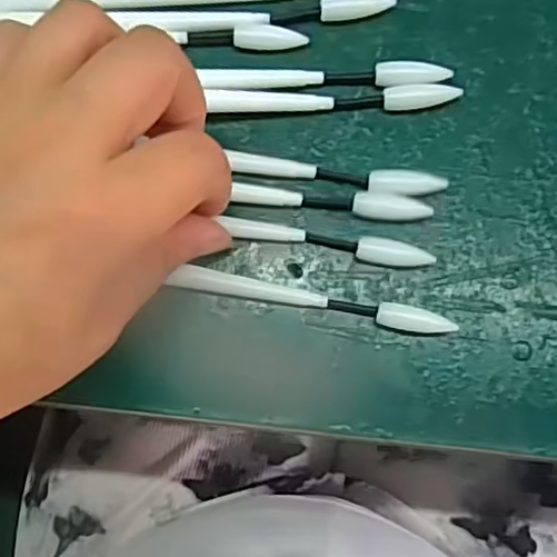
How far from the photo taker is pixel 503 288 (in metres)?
0.230

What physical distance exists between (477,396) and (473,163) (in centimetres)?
7.7

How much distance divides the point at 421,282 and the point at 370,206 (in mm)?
30

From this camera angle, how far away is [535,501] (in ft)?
1.382

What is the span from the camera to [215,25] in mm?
239

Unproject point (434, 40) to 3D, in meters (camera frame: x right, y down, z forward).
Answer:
(0.052, -0.081, 0.245)

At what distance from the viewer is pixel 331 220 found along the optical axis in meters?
0.233

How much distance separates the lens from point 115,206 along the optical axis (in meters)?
0.159

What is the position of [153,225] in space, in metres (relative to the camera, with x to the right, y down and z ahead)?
(-0.031, -0.013, 0.168)

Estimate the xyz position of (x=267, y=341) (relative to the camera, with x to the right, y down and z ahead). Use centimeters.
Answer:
(-0.4, 2.1, 22.6)

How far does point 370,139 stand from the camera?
0.238 meters

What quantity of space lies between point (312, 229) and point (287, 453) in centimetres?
24.8

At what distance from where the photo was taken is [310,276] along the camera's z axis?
0.230 m

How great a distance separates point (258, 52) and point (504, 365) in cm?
13.2

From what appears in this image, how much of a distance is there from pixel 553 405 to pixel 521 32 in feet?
0.411

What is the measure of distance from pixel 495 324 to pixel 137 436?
0.257 m

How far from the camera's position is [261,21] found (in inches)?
9.45

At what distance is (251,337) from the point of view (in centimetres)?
22.6
